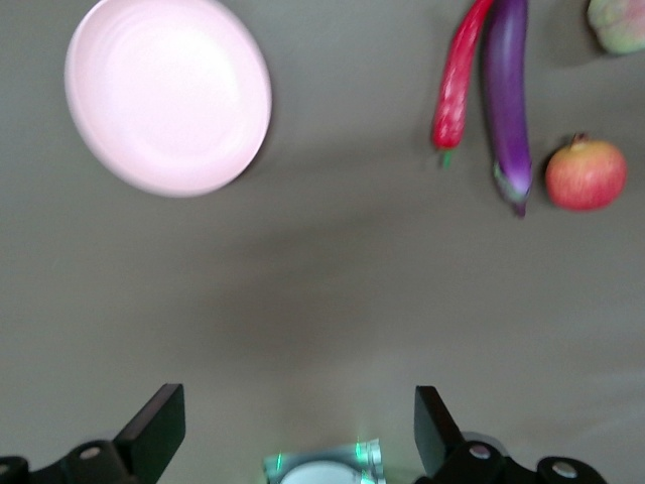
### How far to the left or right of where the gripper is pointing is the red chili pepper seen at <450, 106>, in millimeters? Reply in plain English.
The lateral offset of the red chili pepper seen at <450, 106> from the gripper fingertips is 141 mm right.

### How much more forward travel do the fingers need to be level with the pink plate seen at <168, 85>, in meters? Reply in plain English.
Along where the gripper points, the separation between its tips and the pink plate seen at <168, 85> is 0.254 m.

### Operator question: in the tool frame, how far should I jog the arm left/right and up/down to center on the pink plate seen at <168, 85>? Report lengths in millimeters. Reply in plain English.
The alignment correction needed for the pink plate seen at <168, 85> in the tool frame is 152 mm left and 207 mm up.

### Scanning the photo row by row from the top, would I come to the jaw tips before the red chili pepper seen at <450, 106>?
No.

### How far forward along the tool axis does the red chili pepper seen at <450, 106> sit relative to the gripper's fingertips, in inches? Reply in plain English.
Looking down the gripper's axis, the fingertips are behind the red chili pepper seen at <450, 106> by 10.3 in.

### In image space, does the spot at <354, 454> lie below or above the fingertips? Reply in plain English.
The spot at <354, 454> appears below the fingertips in the image.

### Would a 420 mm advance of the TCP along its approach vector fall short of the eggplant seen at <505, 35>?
No.

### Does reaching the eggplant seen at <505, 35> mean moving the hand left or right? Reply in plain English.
The side of the gripper that the eggplant seen at <505, 35> is on is the right.

